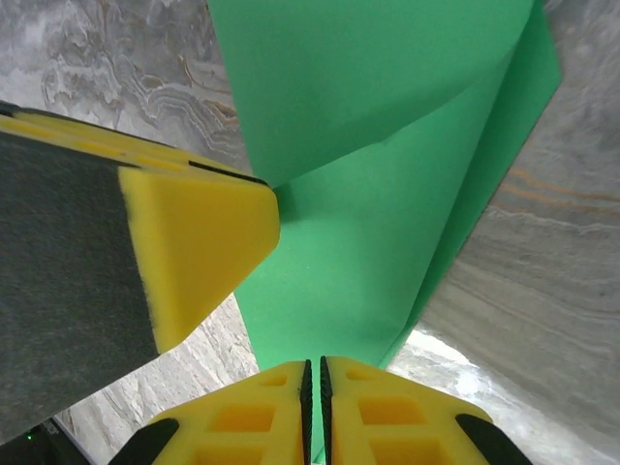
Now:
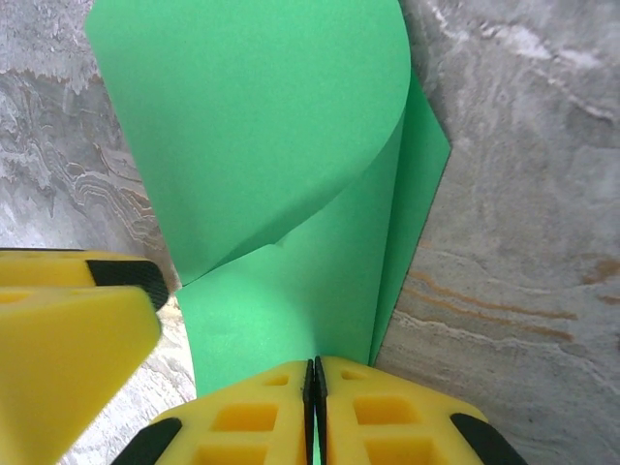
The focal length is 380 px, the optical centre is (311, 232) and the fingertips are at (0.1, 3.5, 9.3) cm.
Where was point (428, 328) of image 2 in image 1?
[516, 218]
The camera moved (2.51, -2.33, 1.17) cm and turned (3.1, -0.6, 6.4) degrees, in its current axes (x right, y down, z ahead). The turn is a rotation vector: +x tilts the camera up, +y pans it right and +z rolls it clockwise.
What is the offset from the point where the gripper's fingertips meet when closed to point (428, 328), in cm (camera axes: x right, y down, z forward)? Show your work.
Same point in image 1: (516, 218)
Lens distortion: small
Corrected for the turn = (516, 218) rotated by (-3.1, 0.6, -6.4) degrees = (519, 215)
Disparity in y = 215 - 328 = -113 px
Pixels from centre = 215 - 232 = -17 px
Depth = (focal length · move down - pixels from centre · move ahead) / disparity = (380 · (-2.33) - (-17) · 1.17) / (-113) = (-885.4 - (-19.89)) / (-113) = -865.51 / (-113) = 7.7 cm
Right of the camera = (x - centre x) · depth / focal length = (428 - 311) · 7.7 / 380 = 2.4 cm
Down from the camera = (y - centre y) · depth / focal length = (328 - 232) · 7.7 / 380 = 1.9 cm
Offset = (right, down, depth) - fingertips = (2.4, 1.9, 7.7) - (0.1, 3.5, 9.3) = (2.3, -1.6, -1.6) cm
Would the fingertips close on that exact spot? no
